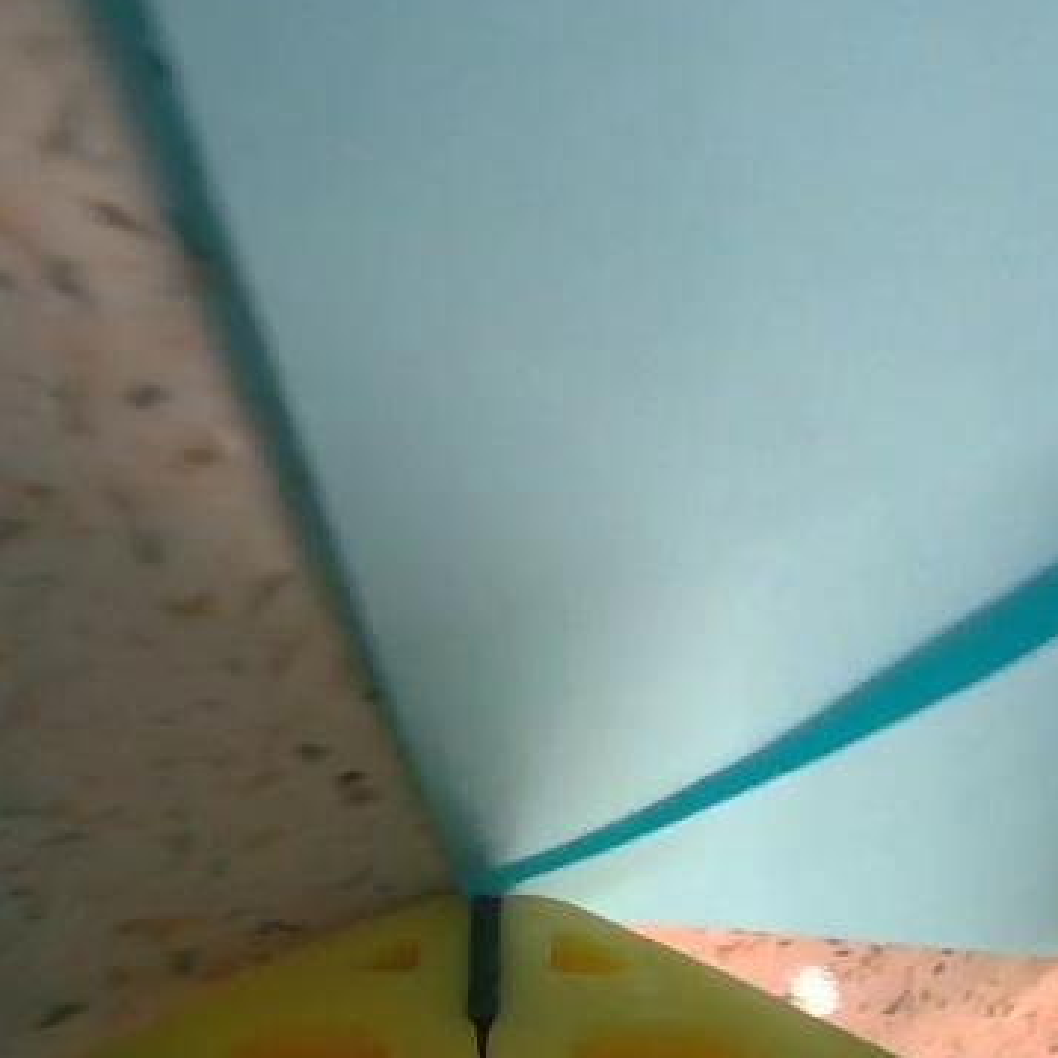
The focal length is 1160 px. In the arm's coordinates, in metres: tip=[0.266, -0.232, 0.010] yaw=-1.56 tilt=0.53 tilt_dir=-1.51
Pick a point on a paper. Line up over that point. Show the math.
Paper: pixel (769, 229)
Going straight down, the gripper lands at: (471, 945)
Offset right in the picture ~ 0.023 m
Offset up in the picture ~ 0.056 m
Picture right, in the arm's axes = (cos(yaw), sin(yaw)) = (cos(-1.56), sin(-1.56)) = (0.011, -1.000)
Picture up, in the arm's axes = (-sin(yaw), cos(yaw)) = (1.000, 0.011)
Move = offset right * picture right + offset up * picture up = 0.023 * (0.011, -1.000) + 0.056 * (1.000, 0.011) = (0.056, -0.022) m
New position = tip + move = (0.266, -0.232) + (0.056, -0.022) = (0.322, -0.254) m
Distance to move = sqrt(0.056**2 + (-0.022)**2) = 0.060 m
Lined up to begin with (within 0.02 m)? 0.060 >= 0.02, so no
